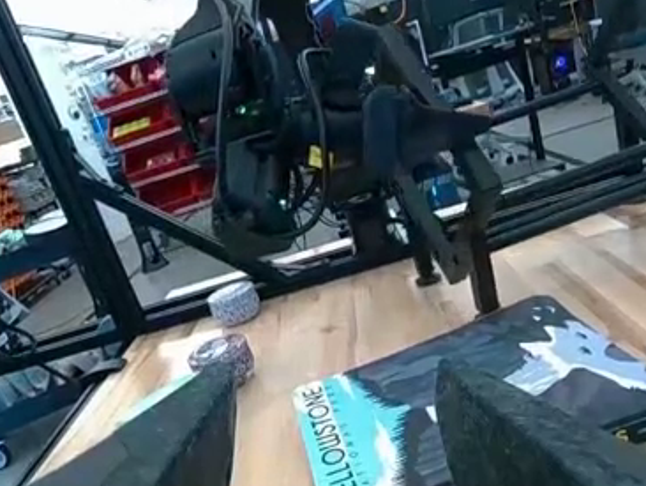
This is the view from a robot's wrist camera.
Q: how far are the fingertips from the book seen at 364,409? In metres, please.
0.304 metres

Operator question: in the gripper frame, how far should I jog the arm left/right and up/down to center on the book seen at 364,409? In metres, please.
0.041 metres to the right, then 0.164 metres down

